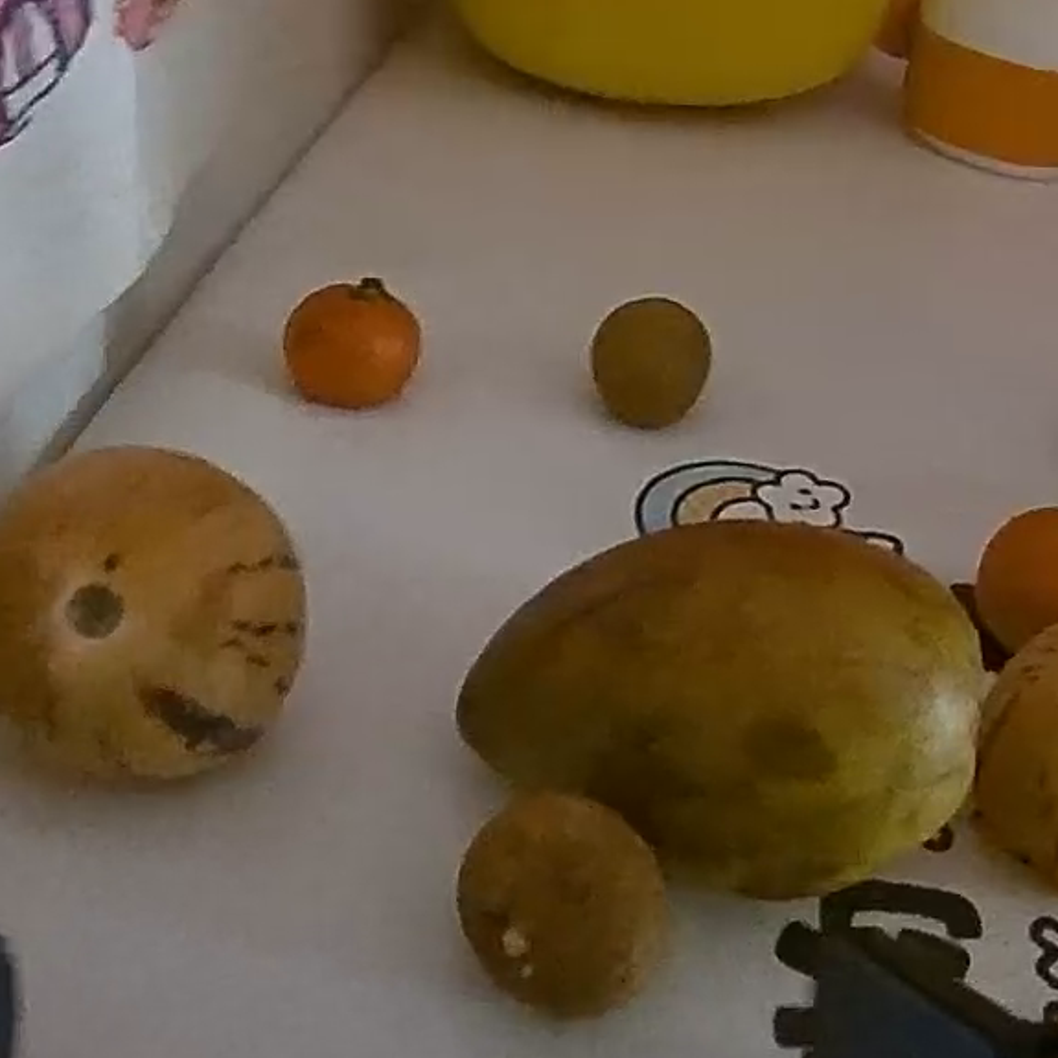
If the robot clears objects from right to left in the image, which does it pick first, the large mango-like fruit near (725,707) or the small brown fruit near (563,900)? Return JSON.
Answer:
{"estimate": "the large mango-like fruit"}
Along the camera's left-right direction, which way would the small brown fruit near (563,900) have to move to get closer to the large mango-like fruit near (725,707): right or left? Return JSON.
Answer:
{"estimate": "right"}
Discarding the one that sits lower in the picture, which of the large mango-like fruit near (725,707) or the small brown fruit near (563,900) is kept? Return JSON.
Answer:
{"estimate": "the large mango-like fruit"}
